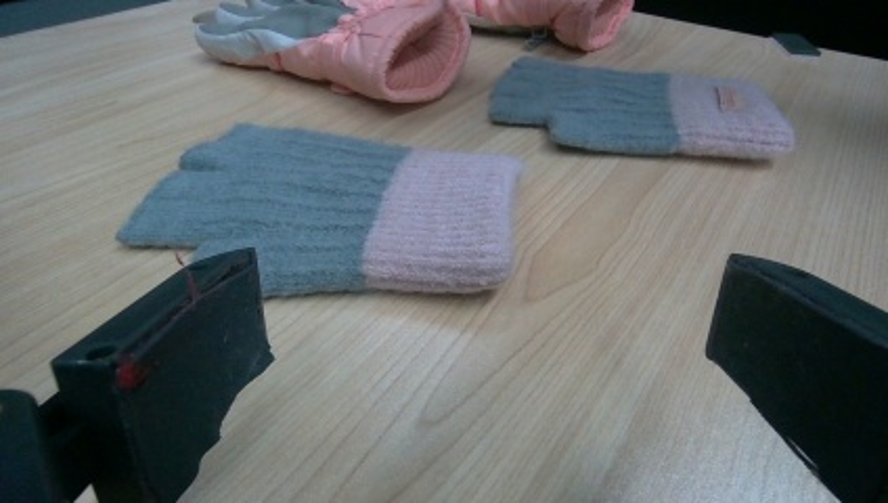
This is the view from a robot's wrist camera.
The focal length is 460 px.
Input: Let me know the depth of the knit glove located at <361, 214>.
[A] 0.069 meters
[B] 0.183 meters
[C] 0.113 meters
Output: B
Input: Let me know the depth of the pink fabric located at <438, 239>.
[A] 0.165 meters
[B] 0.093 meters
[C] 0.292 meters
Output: A
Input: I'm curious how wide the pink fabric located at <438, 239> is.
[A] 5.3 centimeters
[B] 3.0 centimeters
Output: A
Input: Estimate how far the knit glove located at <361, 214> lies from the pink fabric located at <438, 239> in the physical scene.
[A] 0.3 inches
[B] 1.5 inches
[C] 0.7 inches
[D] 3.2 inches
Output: B
